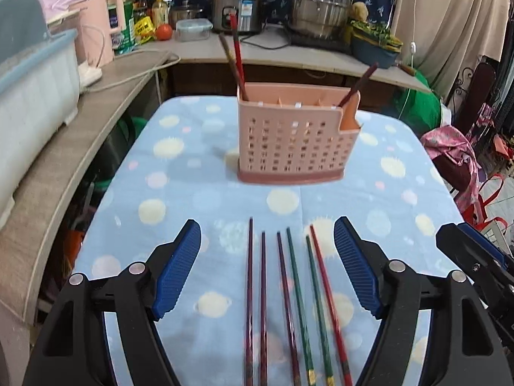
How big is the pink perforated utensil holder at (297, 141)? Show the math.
Actual size: about 16.0 cm
Edges: (299, 84), (299, 183)
Apparent size = 183 - 84 = 99 px
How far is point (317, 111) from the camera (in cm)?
28.8
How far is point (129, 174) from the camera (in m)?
0.362
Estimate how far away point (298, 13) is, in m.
0.836
